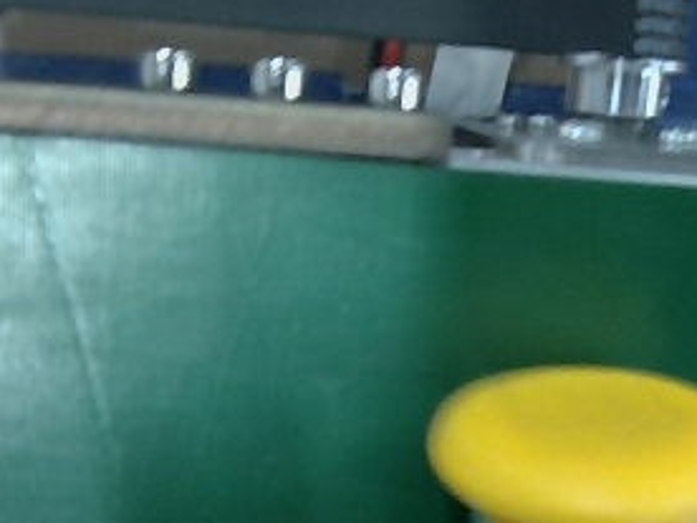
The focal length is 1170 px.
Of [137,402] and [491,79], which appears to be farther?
[491,79]

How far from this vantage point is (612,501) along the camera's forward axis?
123 mm

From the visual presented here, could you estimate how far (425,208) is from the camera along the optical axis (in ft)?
0.48

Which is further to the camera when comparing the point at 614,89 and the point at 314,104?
the point at 614,89

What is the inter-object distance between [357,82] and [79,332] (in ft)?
0.28

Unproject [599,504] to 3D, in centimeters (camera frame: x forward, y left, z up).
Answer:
(12.3, -2.7, -2.6)

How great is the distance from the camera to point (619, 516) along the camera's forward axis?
0.12 m

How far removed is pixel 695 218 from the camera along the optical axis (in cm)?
14.9

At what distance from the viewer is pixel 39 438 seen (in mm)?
149

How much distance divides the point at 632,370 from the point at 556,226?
2.2 centimetres

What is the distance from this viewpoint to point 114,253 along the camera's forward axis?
146 millimetres

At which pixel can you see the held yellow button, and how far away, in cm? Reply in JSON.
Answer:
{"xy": [597, 458], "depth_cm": 12.6}

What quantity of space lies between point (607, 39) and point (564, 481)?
0.08 metres

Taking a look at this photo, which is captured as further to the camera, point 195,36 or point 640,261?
point 195,36

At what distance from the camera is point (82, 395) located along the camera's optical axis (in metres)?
0.15

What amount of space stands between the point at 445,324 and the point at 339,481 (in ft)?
0.08

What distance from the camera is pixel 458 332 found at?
0.15 meters

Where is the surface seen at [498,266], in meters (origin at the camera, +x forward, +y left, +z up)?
(0.149, -0.019, -0.001)
